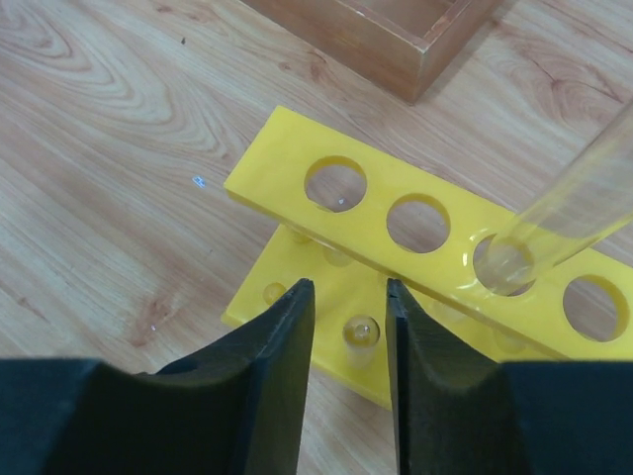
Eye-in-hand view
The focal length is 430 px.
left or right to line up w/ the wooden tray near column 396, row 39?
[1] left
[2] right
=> 2
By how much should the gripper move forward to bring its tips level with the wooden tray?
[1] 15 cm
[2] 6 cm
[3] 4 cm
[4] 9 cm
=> 1
